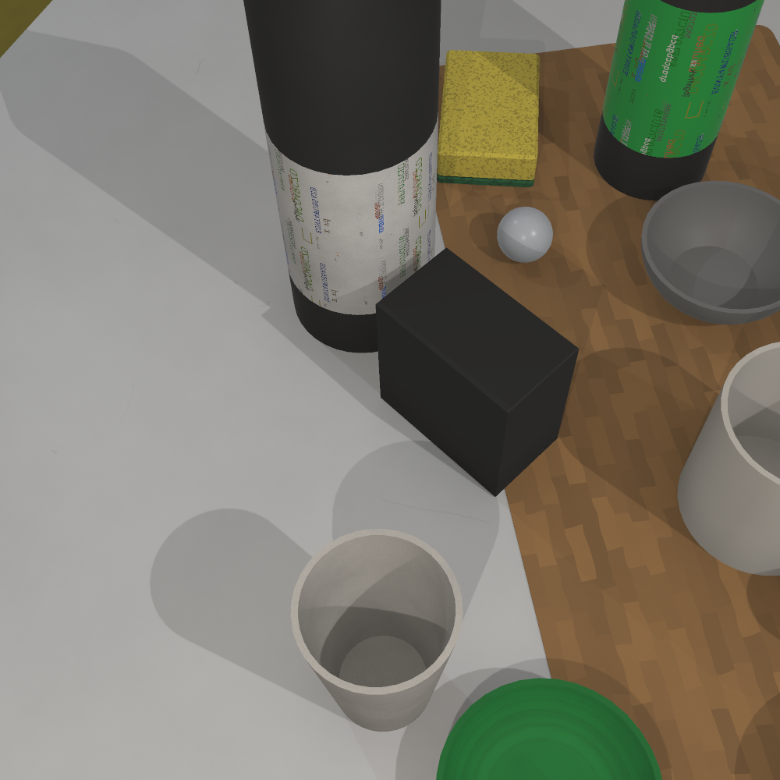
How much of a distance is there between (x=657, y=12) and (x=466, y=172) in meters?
0.164

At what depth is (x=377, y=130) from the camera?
18.80 inches

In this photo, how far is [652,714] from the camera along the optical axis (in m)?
0.516

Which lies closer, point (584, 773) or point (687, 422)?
point (584, 773)

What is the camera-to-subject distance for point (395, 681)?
20.60 inches

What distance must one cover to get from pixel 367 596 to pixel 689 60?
0.350 meters

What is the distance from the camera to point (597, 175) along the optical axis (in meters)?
0.702

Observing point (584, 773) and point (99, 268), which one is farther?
point (99, 268)

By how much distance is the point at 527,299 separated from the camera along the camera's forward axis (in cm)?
64.9

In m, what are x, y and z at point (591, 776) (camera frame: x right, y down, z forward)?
(0.096, 0.185, 0.497)

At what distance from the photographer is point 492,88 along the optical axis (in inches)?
27.76

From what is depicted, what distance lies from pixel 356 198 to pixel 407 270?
7.5 cm

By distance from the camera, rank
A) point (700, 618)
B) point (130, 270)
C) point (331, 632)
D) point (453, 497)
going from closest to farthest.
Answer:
point (331, 632)
point (700, 618)
point (453, 497)
point (130, 270)

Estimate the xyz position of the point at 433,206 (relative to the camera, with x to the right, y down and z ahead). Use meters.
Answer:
(0.024, -0.100, 0.565)

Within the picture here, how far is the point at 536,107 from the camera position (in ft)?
2.282

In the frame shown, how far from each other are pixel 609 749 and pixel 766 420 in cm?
20.2

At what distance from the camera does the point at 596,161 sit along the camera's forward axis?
0.703m
